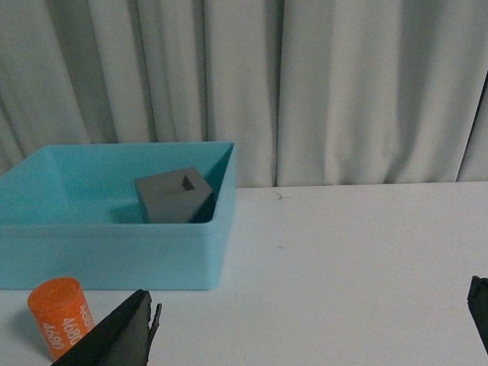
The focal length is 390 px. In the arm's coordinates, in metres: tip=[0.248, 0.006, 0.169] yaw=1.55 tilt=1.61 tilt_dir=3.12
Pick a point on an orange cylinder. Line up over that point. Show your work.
Orange cylinder: at (56, 303)
Where the gripper would land: below the picture
Offset right in the picture ≈ -0.204 m
Offset up in the picture ≈ 0.197 m
Picture right, in the arm's axes = (cos(yaw), sin(yaw)) = (cos(1.55), sin(1.55)) = (0.021, 1.000)
Picture up, in the arm's axes = (-sin(yaw), cos(yaw)) = (-1.000, 0.021)
Move = offset right × picture right + offset up × picture up = -0.204 × (0.021, 1.000) + 0.197 × (-1.000, 0.021) = (-0.201, -0.200) m
Target = tip + move = (0.248, 0.006) + (-0.201, -0.200) = (0.047, -0.194) m
Distance to move = √((-0.201)² + (-0.200)²) = 0.284 m
Lined up to begin with (within 0.02 m)? 0.284 ≥ 0.02, so no
